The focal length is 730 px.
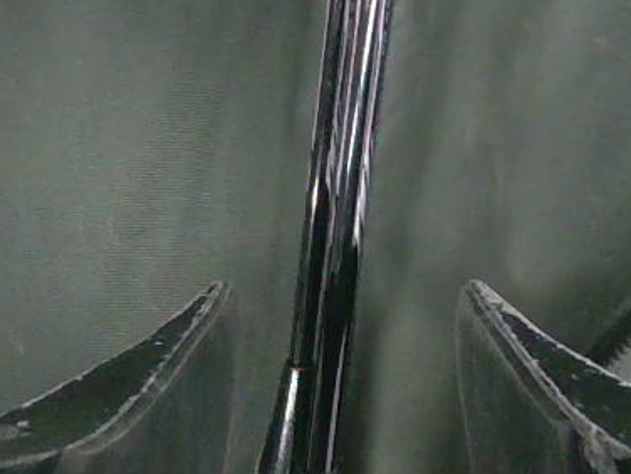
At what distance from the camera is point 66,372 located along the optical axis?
0.269 meters

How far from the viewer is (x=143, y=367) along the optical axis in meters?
0.098

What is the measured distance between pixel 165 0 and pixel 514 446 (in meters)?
0.209

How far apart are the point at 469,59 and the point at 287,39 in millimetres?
75

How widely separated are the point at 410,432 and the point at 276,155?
0.126 m

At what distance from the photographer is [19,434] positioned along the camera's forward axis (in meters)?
0.074

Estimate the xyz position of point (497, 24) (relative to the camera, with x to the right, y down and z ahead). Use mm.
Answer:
(72, -84, 279)

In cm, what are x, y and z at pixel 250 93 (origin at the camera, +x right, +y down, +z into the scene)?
(-2.3, -5.3, 26.5)

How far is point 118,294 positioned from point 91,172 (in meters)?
0.046

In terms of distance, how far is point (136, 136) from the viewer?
0.262 metres

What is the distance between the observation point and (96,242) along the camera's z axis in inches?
10.45

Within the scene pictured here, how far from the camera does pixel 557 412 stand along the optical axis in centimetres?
7.9

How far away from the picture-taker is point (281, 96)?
264 mm

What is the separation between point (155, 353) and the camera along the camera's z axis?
0.103m

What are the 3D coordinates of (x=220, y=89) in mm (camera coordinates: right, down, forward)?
(-34, -53, 264)

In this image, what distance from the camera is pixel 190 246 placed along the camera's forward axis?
0.899 ft

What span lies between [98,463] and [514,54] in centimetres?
25.3
